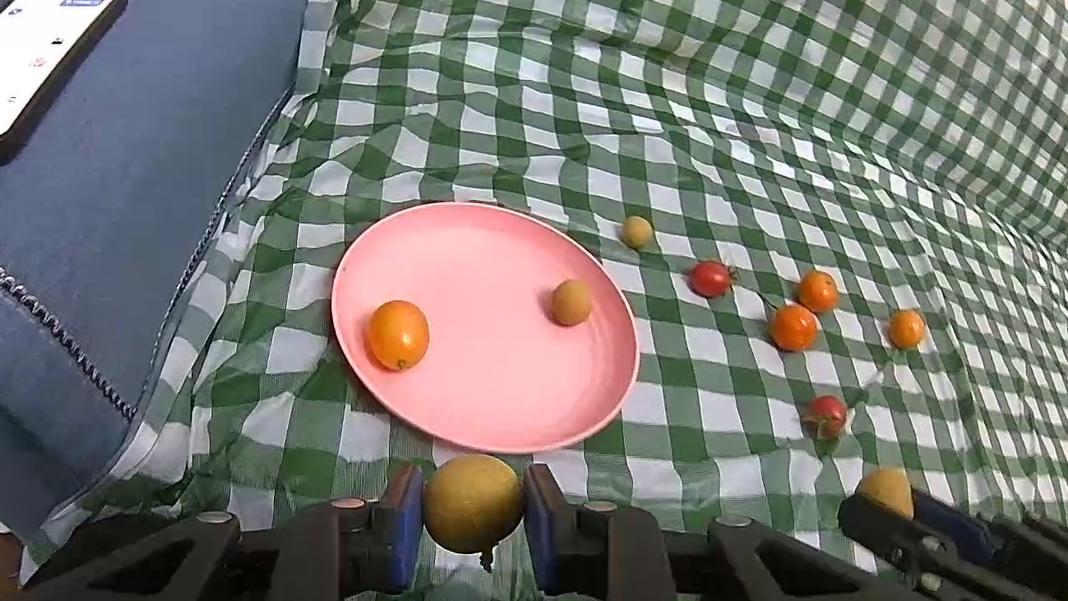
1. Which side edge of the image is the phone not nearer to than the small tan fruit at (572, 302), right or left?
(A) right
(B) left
A
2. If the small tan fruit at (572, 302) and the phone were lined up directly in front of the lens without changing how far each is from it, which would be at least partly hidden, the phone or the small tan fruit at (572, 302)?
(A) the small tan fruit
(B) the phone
A
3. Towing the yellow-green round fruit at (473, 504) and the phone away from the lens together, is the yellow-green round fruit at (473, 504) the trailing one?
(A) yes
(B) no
A
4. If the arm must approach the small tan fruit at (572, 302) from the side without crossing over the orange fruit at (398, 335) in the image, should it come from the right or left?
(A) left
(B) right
B
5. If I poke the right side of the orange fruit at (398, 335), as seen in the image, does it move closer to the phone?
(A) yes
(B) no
A
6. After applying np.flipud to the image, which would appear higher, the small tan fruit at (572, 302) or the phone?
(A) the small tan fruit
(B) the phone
A
